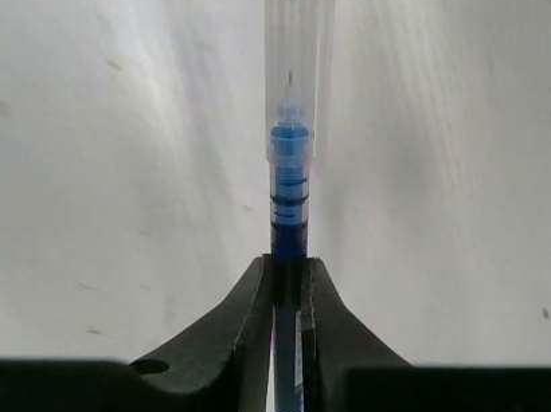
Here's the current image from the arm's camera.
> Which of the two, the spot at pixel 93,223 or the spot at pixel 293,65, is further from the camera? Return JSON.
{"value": "spot at pixel 93,223"}
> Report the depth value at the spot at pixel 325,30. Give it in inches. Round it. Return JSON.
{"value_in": 7}
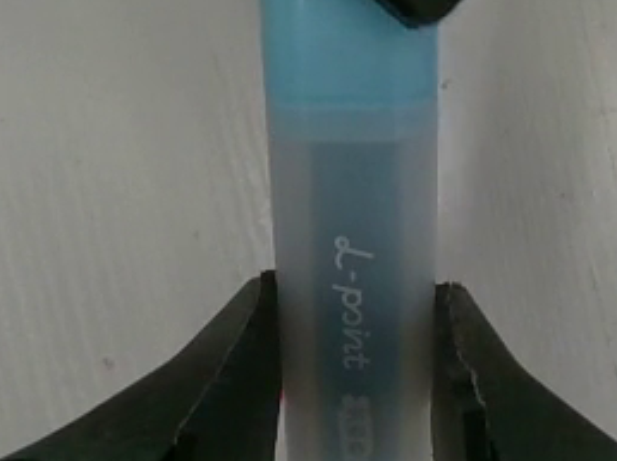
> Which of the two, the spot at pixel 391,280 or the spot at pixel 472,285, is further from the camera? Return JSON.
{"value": "spot at pixel 472,285"}
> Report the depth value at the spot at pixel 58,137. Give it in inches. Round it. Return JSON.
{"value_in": 9}
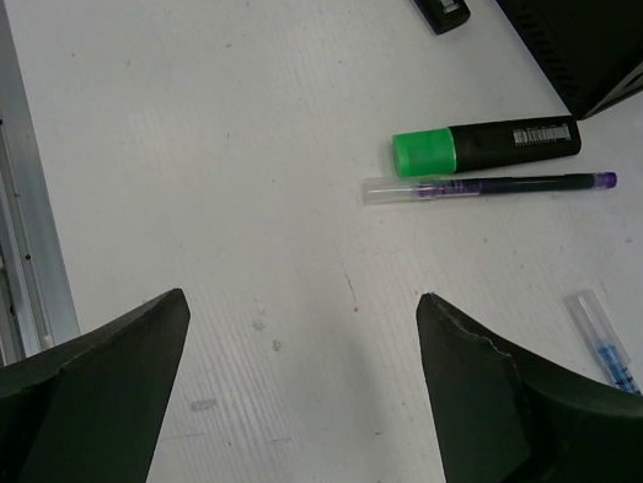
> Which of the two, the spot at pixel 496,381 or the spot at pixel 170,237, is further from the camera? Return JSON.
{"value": "spot at pixel 170,237"}
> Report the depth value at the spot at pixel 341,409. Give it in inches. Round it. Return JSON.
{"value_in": 10}
